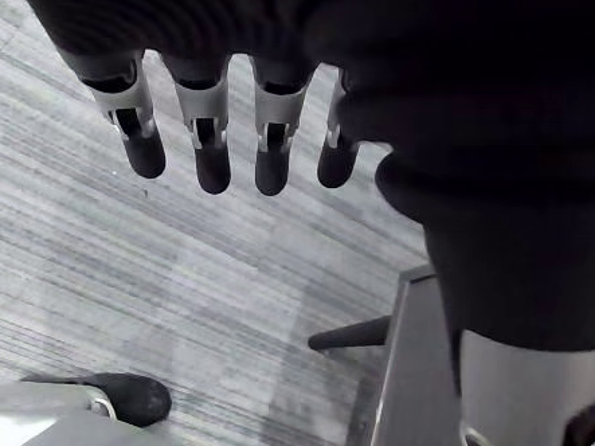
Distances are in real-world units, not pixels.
The point at (86, 129) and the point at (210, 152) are 21.3 inches apart.
The point at (551, 399) is at a depth of 2.5 inches.
Depth-wise, of the point at (364, 182) and the point at (218, 379), the nearer is the point at (218, 379).
In this photo, of the point at (206, 258) and the point at (210, 152), the one closer to the camera is the point at (210, 152).
